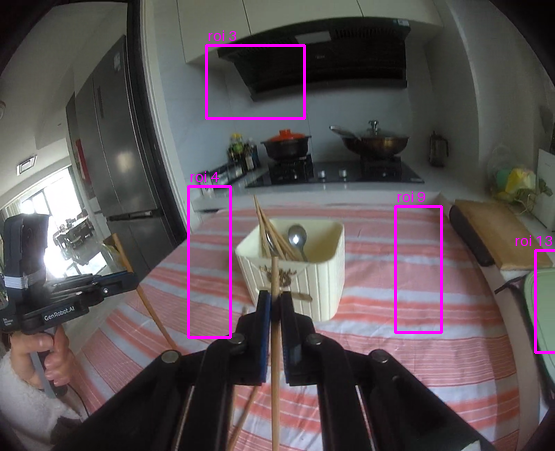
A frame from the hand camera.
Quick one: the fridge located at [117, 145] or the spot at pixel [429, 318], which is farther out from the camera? the fridge located at [117, 145]
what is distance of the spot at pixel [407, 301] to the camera 0.309 meters
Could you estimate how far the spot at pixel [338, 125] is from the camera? 1.036 meters
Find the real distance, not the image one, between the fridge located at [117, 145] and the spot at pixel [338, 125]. 1.226 meters
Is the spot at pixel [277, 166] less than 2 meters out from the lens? yes
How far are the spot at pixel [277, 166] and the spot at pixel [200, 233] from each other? 0.503 meters
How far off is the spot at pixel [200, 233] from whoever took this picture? 0.706 meters
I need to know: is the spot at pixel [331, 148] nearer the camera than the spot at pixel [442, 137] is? no
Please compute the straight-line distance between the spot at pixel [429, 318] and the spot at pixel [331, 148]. 1.083 meters
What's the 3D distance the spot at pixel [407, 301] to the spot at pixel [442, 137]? 0.978 meters
